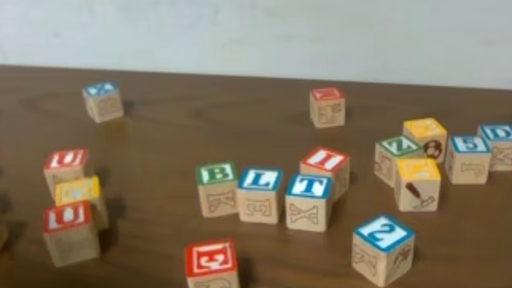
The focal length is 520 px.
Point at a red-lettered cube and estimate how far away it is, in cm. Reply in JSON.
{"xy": [70, 231], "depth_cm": 34.2}
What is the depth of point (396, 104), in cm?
56.6
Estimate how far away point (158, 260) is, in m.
0.358
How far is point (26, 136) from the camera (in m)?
0.514
